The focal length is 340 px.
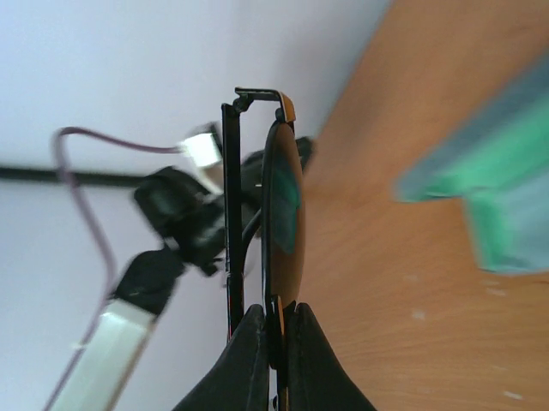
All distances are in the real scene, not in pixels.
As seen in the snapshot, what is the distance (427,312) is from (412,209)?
0.105 m

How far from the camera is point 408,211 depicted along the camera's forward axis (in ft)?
1.193

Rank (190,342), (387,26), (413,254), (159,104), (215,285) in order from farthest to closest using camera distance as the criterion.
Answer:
(215,285) → (190,342) → (159,104) → (387,26) → (413,254)

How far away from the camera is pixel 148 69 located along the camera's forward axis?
1.808 ft

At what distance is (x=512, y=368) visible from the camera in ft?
0.768

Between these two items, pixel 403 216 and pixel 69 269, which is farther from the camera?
pixel 69 269

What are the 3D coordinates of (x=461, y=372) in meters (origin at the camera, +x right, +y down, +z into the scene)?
(0.157, 0.142, 0.278)

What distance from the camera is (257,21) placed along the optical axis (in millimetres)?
485

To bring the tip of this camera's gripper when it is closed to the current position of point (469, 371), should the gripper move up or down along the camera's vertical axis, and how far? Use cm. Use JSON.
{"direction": "down", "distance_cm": 10.4}

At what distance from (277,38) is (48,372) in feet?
2.475

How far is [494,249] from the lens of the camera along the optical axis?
24.6 cm

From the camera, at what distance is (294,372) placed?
0.064 metres

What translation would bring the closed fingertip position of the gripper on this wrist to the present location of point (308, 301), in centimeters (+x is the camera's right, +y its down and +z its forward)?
(6.6, 16.2, 56.9)

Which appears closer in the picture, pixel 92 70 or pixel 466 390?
pixel 466 390

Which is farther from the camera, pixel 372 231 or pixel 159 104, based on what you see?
pixel 159 104

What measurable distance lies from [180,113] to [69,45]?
0.673 ft

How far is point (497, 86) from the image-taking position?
26.1 centimetres

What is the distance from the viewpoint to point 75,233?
2.551ft

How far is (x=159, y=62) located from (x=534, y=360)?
1.919 feet

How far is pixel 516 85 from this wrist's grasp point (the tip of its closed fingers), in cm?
15.4

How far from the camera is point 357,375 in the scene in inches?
17.75

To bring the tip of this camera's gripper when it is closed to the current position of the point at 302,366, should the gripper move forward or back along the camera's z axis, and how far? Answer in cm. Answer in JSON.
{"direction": "back", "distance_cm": 3.2}

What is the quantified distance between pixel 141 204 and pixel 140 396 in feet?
1.570

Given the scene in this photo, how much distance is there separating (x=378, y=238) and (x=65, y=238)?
27.73 inches

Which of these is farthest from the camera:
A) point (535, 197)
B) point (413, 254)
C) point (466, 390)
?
point (413, 254)

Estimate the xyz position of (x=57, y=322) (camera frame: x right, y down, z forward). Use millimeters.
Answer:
(-452, 248, 694)

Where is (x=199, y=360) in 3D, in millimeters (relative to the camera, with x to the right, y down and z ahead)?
(-161, 336, 718)
